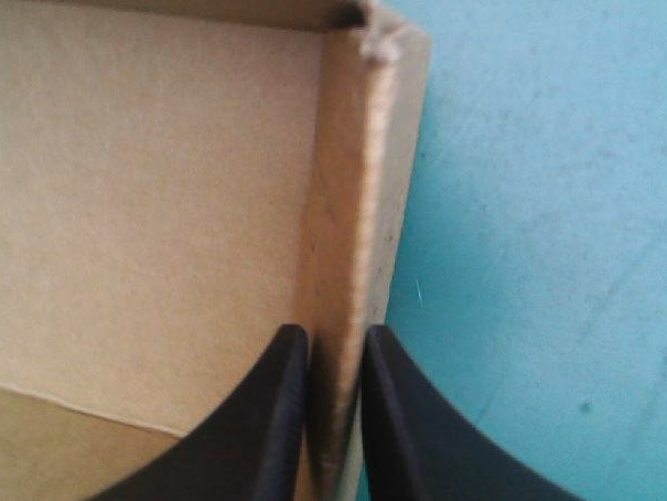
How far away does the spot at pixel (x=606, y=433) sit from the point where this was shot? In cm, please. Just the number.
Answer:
21.0
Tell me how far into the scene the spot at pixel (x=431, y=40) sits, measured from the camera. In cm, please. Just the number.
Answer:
20.4
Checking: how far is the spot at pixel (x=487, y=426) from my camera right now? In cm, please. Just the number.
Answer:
21.8
